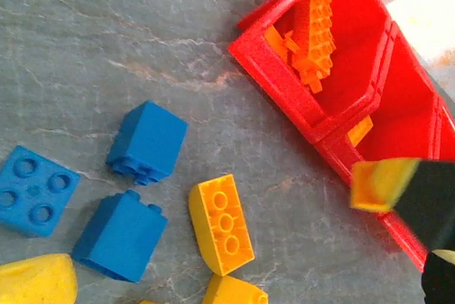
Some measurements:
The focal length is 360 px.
**Question:** One of the legos — how wide is it in reality? Round it.
**Answer:** 4 cm

**Question:** Please estimate the real-world length of one of the legos, taking its longest visible dimension. Round it.
**Answer:** 6 cm

**Question:** If you measured from the camera, would the containers or the legos be closer?
**Answer:** the legos

